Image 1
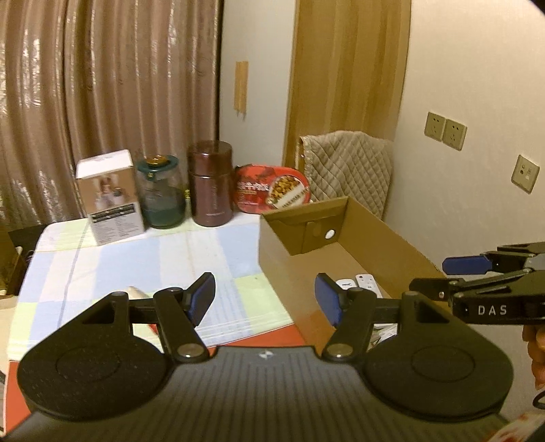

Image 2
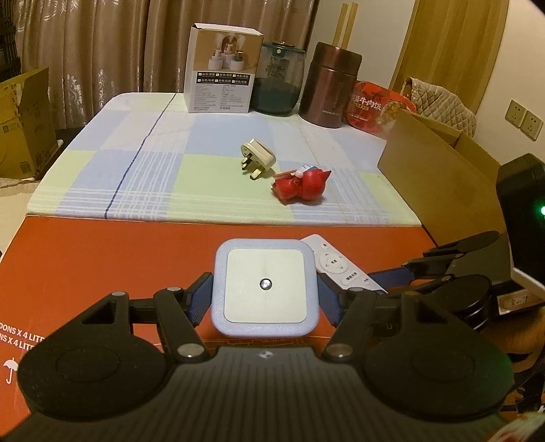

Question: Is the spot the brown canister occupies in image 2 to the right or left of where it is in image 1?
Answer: right

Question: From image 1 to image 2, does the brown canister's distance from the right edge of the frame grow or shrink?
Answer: shrink

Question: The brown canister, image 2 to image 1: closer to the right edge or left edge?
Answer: left edge

